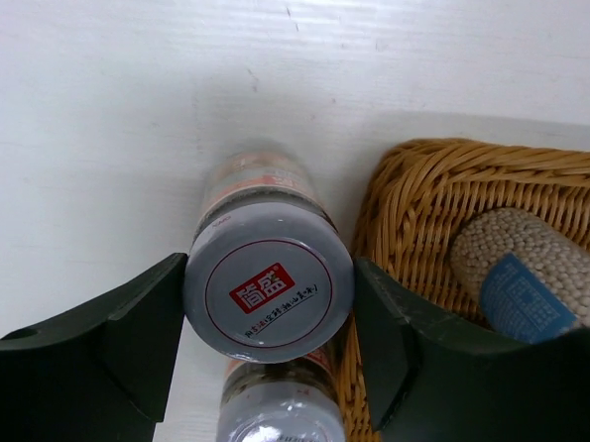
[INFO] the point at [3, 0] depth from viewpoint: 181 mm
[INFO] measured depth of the point at [343, 22]: 196 mm
[INFO] the point at [230, 223] camera distance: 129 mm
[INFO] sensor-to-point at [560, 195] distance: 236 mm
[INFO] measured depth of the point at [51, 306]: 250 mm
[INFO] the point at [186, 235] distance from lens: 236 mm
[INFO] estimated 3D distance, the point at [186, 235] to the point at [3, 0]: 147 mm
[INFO] depth to the point at [530, 92]: 216 mm
